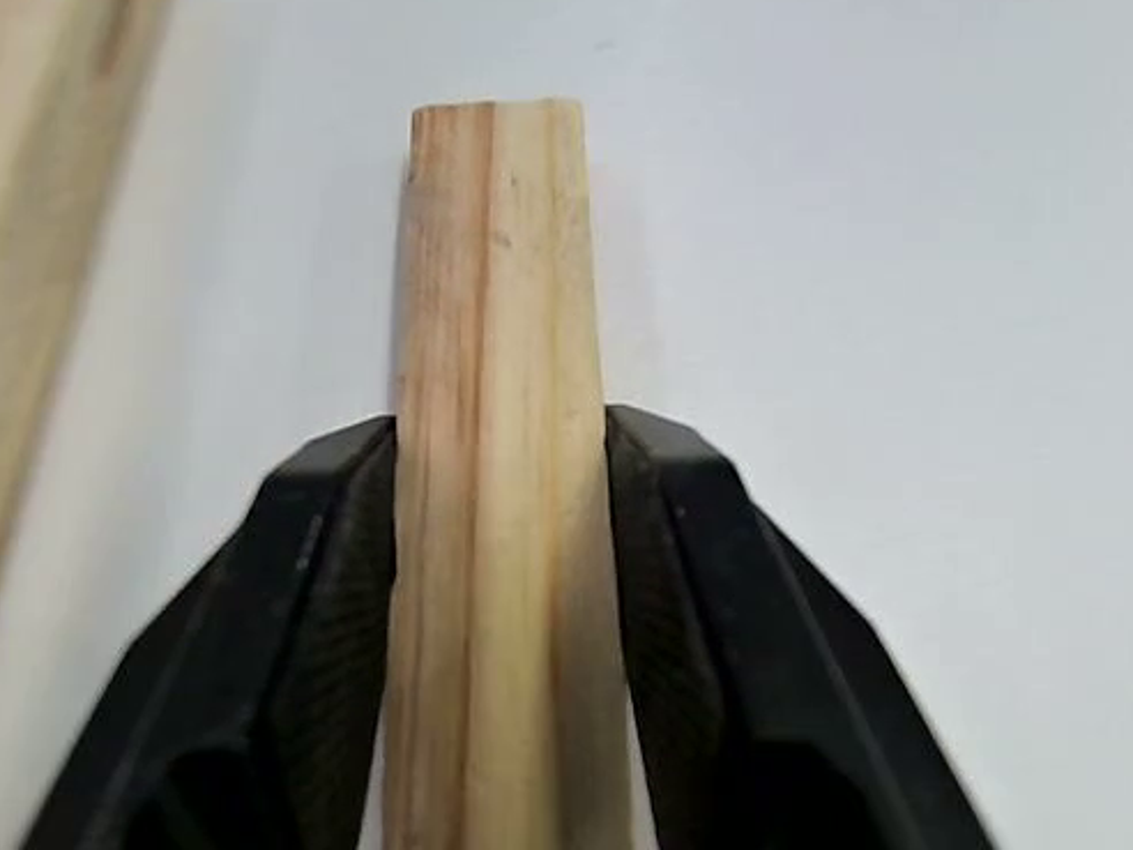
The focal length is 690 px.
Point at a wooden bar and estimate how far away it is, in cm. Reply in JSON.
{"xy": [505, 687], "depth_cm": 8.0}
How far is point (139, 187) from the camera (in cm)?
11.9
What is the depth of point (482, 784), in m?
0.077
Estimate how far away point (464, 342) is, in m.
0.097
